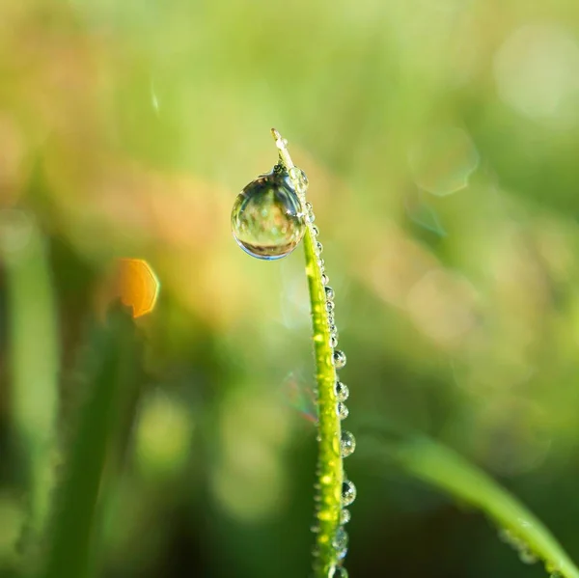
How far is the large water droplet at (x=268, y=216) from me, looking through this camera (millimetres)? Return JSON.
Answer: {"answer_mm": 37}
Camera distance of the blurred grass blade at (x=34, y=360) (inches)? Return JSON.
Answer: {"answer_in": 2.0}
